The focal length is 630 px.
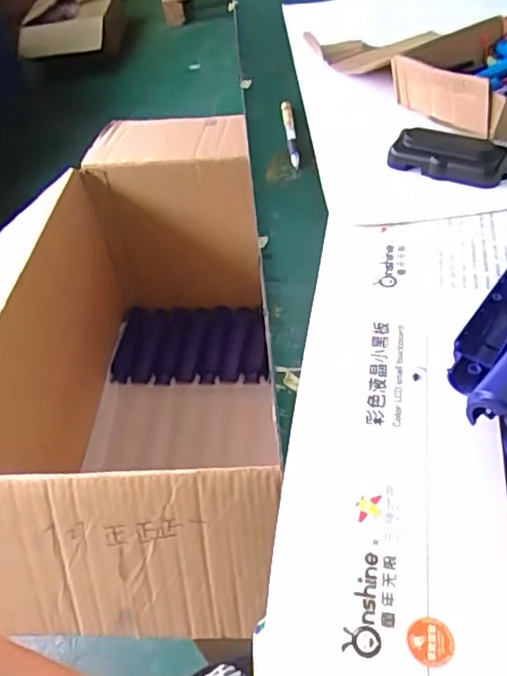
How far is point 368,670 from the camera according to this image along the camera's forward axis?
0.299 meters

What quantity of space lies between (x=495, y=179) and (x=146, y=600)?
1.663 feet

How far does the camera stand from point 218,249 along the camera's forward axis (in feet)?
3.479

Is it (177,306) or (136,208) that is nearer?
(136,208)

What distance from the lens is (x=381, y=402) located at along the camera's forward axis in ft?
1.339

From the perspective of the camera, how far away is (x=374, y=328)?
0.457m

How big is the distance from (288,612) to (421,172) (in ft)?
1.382

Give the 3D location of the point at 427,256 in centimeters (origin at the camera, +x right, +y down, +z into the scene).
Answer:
(14.2, -6.7, 50.7)

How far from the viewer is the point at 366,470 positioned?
371 millimetres

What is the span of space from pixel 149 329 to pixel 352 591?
80.4 cm

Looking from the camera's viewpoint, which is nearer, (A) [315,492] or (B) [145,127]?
(A) [315,492]

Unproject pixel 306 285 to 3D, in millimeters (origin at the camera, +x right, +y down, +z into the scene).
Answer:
(43, -43, 505)

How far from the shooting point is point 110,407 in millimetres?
1051

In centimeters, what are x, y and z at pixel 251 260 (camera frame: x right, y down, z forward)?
(-0.3, -13.4, 107.1)

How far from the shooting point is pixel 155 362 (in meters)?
1.050

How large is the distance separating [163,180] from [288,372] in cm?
62.4

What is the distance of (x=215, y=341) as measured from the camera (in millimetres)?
1029

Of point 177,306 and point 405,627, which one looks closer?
point 405,627

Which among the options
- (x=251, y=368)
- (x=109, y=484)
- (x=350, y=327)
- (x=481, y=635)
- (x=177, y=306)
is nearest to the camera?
(x=481, y=635)

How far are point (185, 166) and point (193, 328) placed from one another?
0.882ft

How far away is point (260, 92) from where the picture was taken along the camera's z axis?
77.4 cm

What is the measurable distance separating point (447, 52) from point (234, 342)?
1.696 ft

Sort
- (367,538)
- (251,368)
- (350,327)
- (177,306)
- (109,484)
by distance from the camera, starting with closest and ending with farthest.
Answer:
1. (367,538)
2. (350,327)
3. (109,484)
4. (251,368)
5. (177,306)
